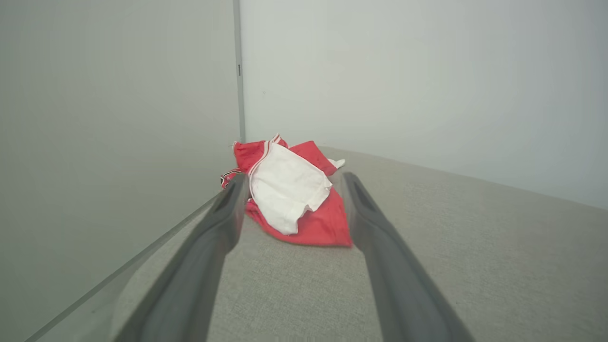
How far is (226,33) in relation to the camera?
0.72 meters

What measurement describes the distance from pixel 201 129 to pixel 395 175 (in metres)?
0.58

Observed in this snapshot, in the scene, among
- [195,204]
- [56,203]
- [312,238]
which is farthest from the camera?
[195,204]

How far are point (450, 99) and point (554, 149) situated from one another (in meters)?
0.27

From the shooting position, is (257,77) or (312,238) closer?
(312,238)

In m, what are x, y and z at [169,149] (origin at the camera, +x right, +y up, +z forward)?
(-0.369, 0.038, 0.644)

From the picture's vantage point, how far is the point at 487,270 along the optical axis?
0.25m

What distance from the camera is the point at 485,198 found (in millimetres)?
372

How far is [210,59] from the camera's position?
69.1cm

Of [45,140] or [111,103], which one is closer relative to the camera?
[45,140]

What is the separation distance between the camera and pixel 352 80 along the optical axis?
0.68 meters

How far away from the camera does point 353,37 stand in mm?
633

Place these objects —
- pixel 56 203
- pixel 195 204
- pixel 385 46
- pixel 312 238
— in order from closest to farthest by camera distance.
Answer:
pixel 312 238
pixel 56 203
pixel 385 46
pixel 195 204

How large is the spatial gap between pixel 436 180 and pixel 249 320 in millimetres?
383

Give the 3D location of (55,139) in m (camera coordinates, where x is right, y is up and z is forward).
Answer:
(-0.452, 0.043, 0.406)

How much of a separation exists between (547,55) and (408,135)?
343 mm

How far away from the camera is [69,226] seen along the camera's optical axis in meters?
0.46

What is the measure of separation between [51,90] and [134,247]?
0.42 meters

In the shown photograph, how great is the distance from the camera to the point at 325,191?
12.78 inches

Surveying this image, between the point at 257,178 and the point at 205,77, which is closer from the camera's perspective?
the point at 257,178

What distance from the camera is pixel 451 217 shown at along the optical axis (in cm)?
32.5

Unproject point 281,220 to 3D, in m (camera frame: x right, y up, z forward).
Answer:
(-0.025, -0.071, 0.289)

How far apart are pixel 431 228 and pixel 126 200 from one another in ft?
2.16
